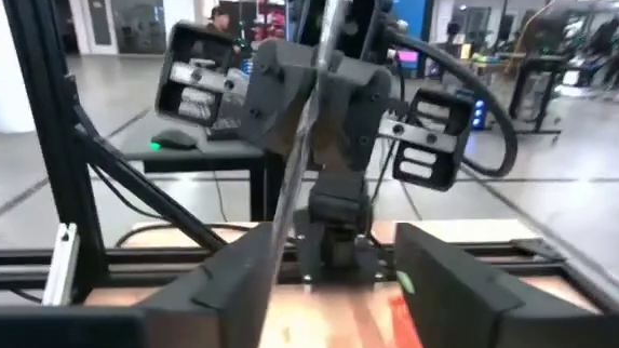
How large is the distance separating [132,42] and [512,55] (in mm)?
4812

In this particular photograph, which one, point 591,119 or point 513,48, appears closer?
point 513,48

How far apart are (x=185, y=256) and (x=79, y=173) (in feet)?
0.646

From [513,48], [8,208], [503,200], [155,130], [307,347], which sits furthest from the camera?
[513,48]

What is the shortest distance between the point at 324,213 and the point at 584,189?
3427 mm

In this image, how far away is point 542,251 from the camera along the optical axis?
604 millimetres

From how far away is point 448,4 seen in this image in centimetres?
438.2

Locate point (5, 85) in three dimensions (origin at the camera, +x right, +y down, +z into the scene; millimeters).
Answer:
(-2743, -795, 3090)

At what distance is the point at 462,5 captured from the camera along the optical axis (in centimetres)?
436.0

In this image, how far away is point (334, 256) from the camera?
521mm

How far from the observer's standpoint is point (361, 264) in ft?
1.763

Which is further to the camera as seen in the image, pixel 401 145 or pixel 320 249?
pixel 320 249

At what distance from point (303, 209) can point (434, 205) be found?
7.040 feet

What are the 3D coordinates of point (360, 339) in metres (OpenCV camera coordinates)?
(0.063, 0.207, 0.438)

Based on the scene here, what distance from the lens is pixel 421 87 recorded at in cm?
21.4

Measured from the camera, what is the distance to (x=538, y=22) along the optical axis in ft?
12.995

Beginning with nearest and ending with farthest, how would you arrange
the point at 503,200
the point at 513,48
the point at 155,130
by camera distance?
1. the point at 155,130
2. the point at 503,200
3. the point at 513,48

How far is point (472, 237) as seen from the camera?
0.665 m

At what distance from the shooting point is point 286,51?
18.6 centimetres

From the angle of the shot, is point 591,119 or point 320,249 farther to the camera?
point 591,119

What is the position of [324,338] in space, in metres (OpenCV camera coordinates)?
(0.019, 0.206, 0.437)

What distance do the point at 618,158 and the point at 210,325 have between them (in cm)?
496.5

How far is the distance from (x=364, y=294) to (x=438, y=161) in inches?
13.90
